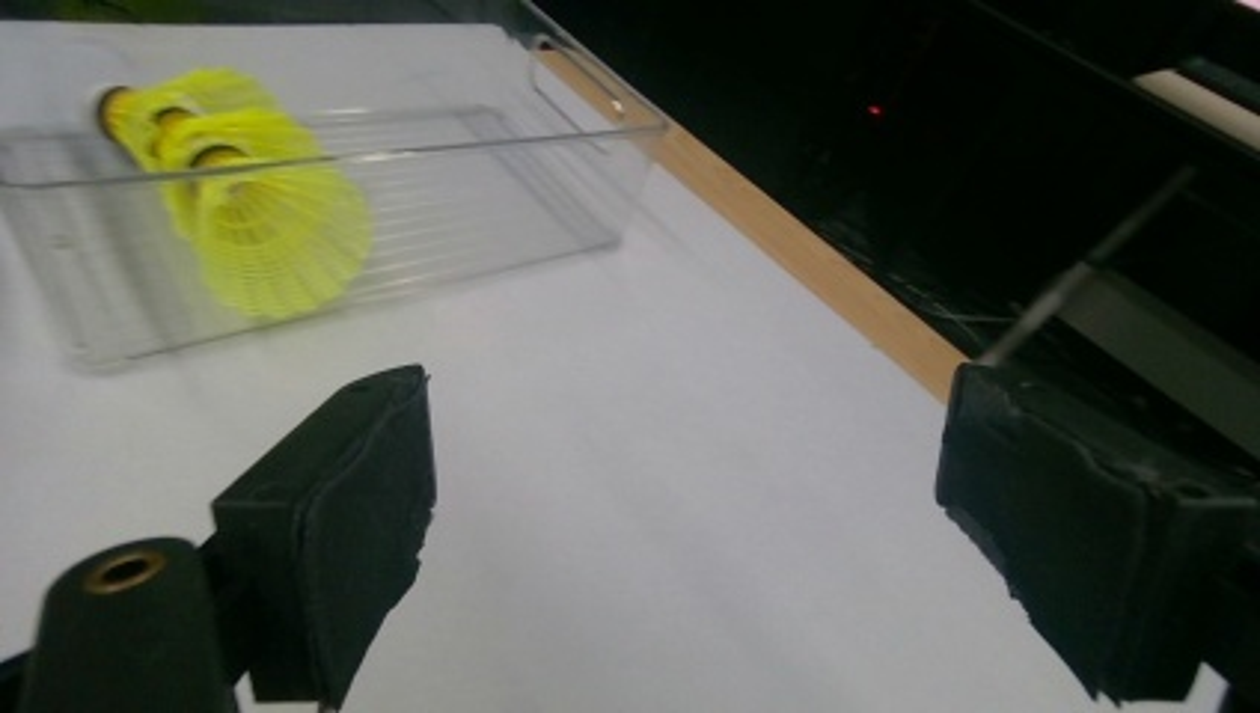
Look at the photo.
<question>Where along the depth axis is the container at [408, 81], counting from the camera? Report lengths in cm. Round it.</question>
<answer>It's roughly 39 cm from the lens.</answer>
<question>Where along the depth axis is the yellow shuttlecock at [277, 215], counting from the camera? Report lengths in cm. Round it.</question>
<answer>It's roughly 22 cm from the lens.</answer>
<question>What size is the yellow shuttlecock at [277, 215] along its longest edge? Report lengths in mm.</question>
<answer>82 mm end to end.</answer>
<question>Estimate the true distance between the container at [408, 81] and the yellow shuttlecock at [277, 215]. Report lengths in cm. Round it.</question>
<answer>roughly 21 cm</answer>
